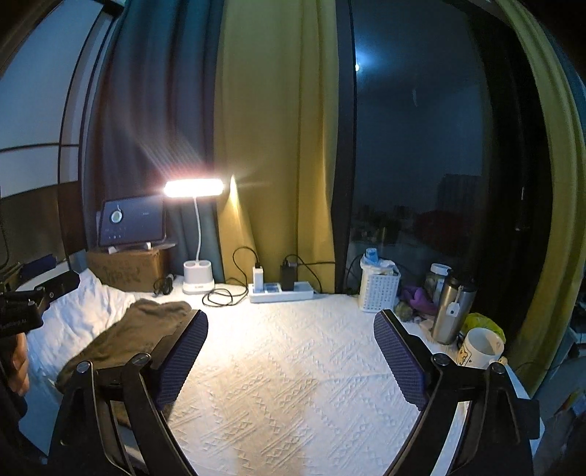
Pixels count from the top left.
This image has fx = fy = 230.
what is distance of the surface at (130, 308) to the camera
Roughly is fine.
Roughly 17 inches.
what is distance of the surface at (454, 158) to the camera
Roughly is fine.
Roughly 24 inches.
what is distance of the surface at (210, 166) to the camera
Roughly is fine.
Roughly 22 inches.
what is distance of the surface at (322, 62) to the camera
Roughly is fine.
Roughly 16 inches.
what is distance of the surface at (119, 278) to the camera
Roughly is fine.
Roughly 22 inches.
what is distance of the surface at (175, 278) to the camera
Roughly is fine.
Roughly 28 inches.
